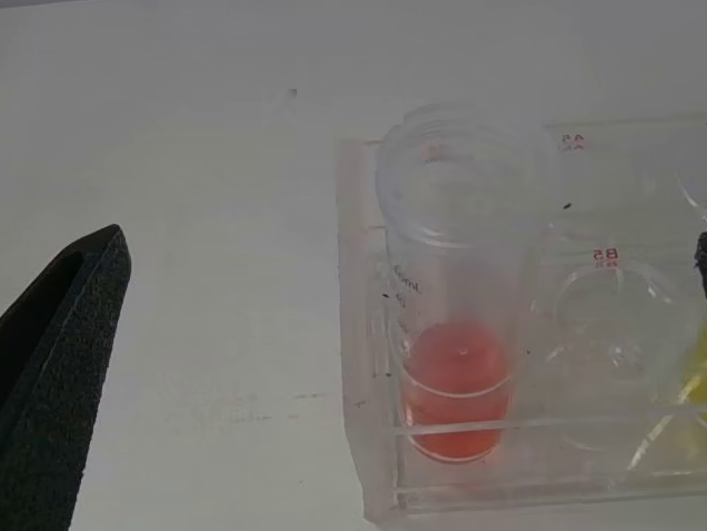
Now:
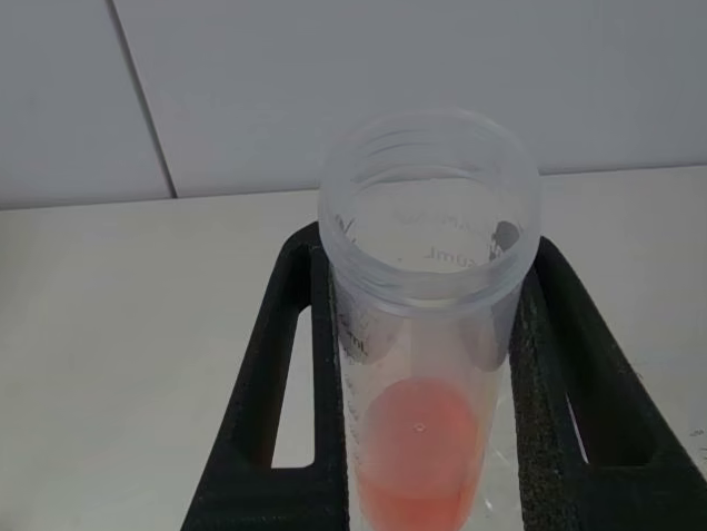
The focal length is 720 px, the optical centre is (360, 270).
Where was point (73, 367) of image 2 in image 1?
[30, 179]
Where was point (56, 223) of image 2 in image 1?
[6, 26]
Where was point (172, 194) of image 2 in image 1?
out of view
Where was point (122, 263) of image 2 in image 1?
[84, 65]
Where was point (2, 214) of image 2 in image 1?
out of view
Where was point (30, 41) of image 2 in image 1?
out of view
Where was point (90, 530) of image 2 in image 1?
hidden
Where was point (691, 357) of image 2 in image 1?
out of view
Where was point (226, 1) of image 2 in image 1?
out of view
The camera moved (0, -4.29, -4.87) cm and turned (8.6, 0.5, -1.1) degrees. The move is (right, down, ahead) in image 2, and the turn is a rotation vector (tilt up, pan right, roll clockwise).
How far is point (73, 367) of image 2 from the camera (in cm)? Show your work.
In image 1: (30, 179)
Lens distortion: small
Without the rotation = (30, 179) rotated by (-8.6, -0.5, 1.1) degrees = (26, 281)
Parallax in y = 281 - 367 = -86 px
Pixels from centre = 281 - 270 = 11 px
Depth = (focal length * move down - pixels from centre * move ahead) / parallax = (720 * (-4.29) - 11 * (-4.87)) / (-86) = (-3088.8 - (-53.57)) / (-86) = -3035.23 / (-86) = 35.3 cm
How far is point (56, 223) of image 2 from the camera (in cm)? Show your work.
In image 1: (6, 26)
Lens distortion: small
Without the rotation = (6, 26) rotated by (-8.6, -0.5, 1.1) degrees = (16, 134)
Parallax in y = 134 - 223 = -89 px
Pixels from centre = 134 - 270 = -136 px
Depth = (focal length * move down - pixels from centre * move ahead) / parallax = (720 * (-4.29) - (-136) * (-4.87)) / (-89) = (-3088.8 - 662.32) / (-89) = -3751.12 / (-89) = 42.1 cm
